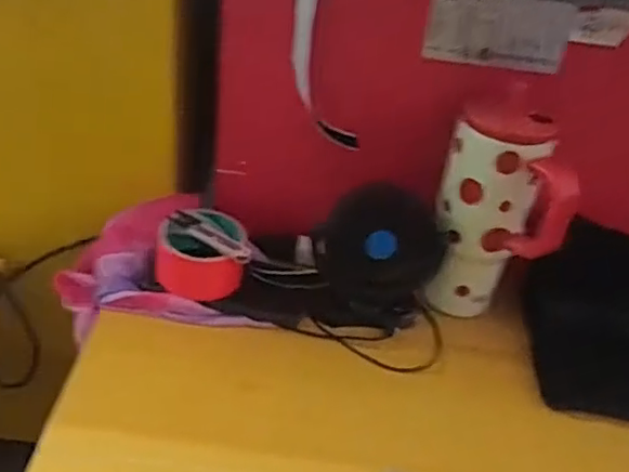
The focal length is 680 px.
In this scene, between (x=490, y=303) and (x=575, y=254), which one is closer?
(x=490, y=303)

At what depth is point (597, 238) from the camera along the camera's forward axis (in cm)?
87.9

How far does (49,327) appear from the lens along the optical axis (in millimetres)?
745

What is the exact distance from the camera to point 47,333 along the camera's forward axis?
744 mm

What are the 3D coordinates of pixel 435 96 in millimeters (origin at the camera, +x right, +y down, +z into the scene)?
(115, -132, 656)

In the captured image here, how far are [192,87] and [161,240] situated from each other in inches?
6.71

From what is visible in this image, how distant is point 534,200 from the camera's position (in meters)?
0.631

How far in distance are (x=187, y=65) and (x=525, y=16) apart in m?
0.328

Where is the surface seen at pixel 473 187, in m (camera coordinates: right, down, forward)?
(0.142, -0.043, 0.619)

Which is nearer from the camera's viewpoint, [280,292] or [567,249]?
[280,292]

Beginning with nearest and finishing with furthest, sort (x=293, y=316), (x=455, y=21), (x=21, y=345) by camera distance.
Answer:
1. (x=455, y=21)
2. (x=293, y=316)
3. (x=21, y=345)

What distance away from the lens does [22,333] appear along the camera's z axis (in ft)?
2.435

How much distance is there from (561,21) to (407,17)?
0.132m

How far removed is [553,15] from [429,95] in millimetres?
128

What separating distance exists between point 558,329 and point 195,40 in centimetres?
60.2

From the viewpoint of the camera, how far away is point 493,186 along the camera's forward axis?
61.9 centimetres

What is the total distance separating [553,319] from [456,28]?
487 millimetres

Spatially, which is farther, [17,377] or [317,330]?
[17,377]

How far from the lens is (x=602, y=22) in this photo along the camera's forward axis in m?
0.618

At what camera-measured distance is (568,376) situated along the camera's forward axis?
90.4cm

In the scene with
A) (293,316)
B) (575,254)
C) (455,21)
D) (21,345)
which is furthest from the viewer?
(575,254)

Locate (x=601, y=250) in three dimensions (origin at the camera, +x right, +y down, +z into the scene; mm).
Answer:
(356, 18, 870)

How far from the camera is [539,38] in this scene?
0.611 meters
